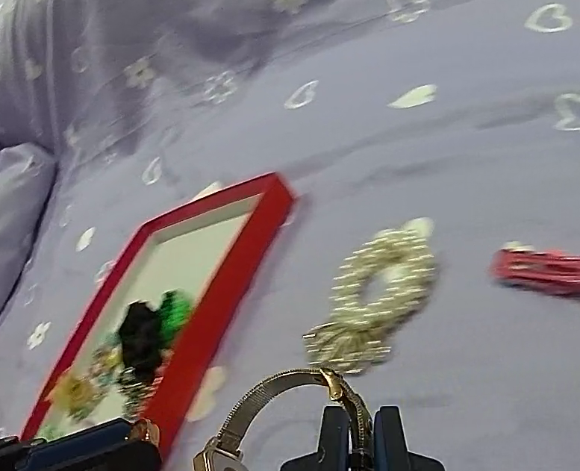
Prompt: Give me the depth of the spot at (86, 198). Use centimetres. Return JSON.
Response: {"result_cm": 69.0}

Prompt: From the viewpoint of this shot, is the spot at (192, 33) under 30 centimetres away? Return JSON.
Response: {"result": false}

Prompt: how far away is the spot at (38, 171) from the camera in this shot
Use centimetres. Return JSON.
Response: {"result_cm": 79.2}

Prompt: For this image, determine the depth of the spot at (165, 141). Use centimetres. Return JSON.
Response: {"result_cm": 58.0}

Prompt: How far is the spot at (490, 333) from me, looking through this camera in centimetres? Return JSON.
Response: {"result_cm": 17.9}

